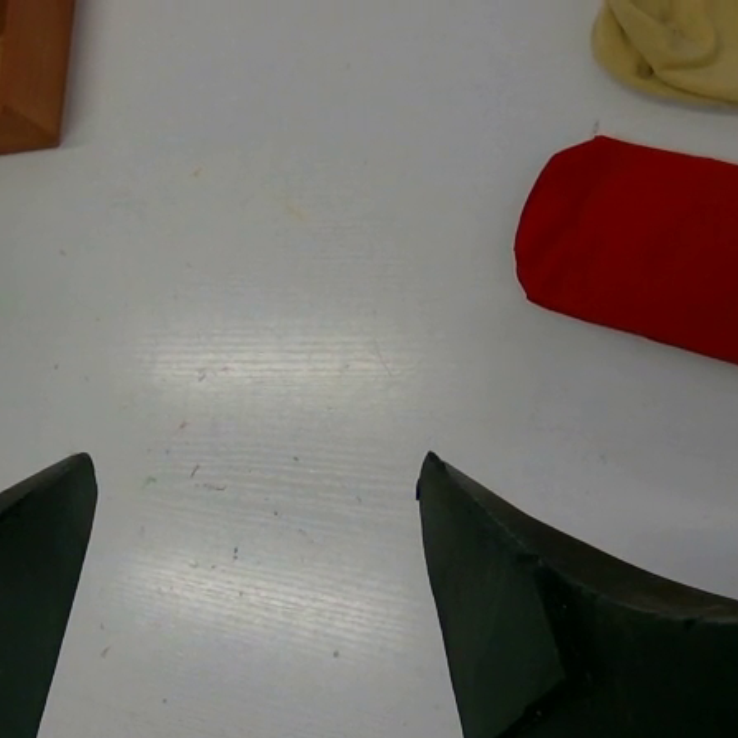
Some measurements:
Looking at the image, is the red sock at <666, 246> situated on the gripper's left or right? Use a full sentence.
Aligning the TCP with the red sock at <666, 246> requires a shift to the right.

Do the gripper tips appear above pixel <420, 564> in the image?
Yes.

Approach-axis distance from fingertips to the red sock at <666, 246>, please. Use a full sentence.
To be level with the red sock at <666, 246>, the gripper must still advance 14.5 centimeters.

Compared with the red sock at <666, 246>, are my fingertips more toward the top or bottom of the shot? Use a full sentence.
The fingertips are closer to the bottom edge than the red sock at <666, 246>.

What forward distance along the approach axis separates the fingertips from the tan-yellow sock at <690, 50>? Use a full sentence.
The gripper's remaining advance to be level with the tan-yellow sock at <690, 50> is 20.7 centimeters.

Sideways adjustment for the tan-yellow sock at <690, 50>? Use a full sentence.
For the fingers to line up with the tan-yellow sock at <690, 50>, the hand should shift 18.0 centimeters to the right.

